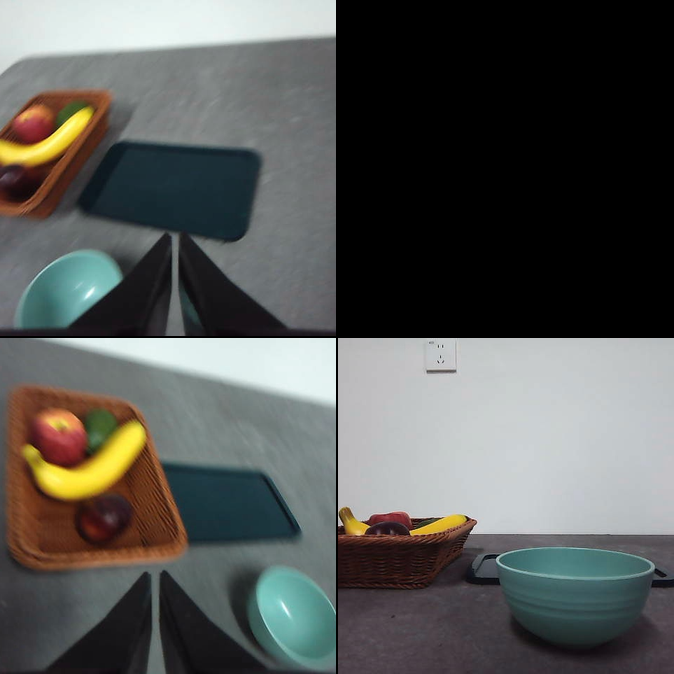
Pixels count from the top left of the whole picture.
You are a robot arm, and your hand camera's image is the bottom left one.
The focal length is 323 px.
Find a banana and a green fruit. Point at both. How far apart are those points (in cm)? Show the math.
Banana: at (90, 466), depth ≈ 41.7 cm
Green fruit: at (101, 425), depth ≈ 45.9 cm
Gap across the image ≈ 6.4 cm
Depth gap = 45.9 − 41.7 = 4.2 cm
Distance = √(gap across the image² + depth gap²) = √(6.4² + 4.2²) = 7.7 cm
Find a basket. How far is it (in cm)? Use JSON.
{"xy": [29, 546], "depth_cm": 31.1}
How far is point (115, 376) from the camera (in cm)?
67.6
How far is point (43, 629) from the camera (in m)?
0.327
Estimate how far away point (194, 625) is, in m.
0.083
